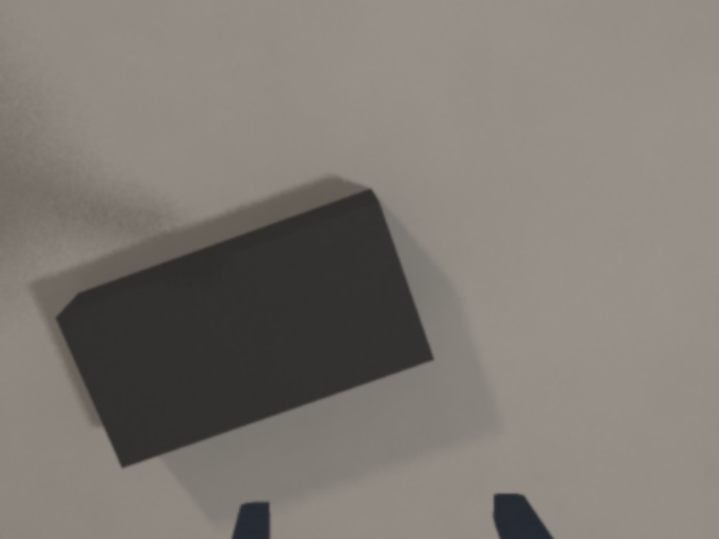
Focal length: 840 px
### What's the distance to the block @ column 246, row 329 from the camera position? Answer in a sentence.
The estimated depth of the block @ column 246, row 329 from the camera is 24.3cm.

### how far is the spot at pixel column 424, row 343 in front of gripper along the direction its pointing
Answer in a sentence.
For the fingertips to be even with the spot at pixel column 424, row 343, the arm must advance 10.7cm.

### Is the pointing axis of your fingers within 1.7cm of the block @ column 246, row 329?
No

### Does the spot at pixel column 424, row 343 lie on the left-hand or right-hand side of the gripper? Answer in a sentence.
Relative to my fingers, the spot at pixel column 424, row 343 is on my right.

